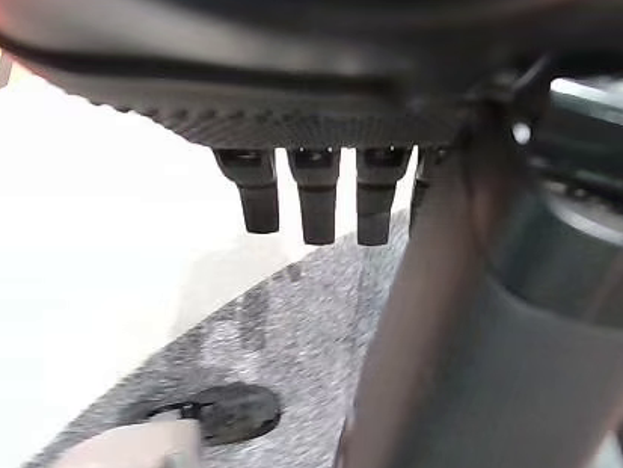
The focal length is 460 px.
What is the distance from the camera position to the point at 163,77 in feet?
0.20

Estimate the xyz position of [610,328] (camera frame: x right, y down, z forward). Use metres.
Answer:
(0.034, 0.011, 0.049)

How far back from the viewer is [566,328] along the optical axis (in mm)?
50

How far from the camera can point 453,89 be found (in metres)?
0.06

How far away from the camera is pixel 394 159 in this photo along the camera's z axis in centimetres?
11.9

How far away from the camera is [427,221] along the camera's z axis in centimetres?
6.9

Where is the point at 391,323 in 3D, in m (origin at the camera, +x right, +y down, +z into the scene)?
(0.014, 0.016, 0.076)

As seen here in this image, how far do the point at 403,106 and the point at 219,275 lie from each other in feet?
1.88

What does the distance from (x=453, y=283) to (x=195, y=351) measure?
568 mm

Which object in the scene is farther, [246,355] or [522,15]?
[246,355]

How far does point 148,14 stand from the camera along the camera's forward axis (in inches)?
2.11

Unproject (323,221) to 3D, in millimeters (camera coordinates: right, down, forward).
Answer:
(5, -4, 165)

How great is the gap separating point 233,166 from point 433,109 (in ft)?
0.21

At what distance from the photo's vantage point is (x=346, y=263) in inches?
25.41

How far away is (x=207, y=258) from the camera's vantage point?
2.032 ft

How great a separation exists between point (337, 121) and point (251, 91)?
16 millimetres

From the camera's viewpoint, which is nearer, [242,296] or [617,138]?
[617,138]

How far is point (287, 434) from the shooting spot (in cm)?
56.6

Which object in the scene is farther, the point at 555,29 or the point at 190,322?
the point at 190,322
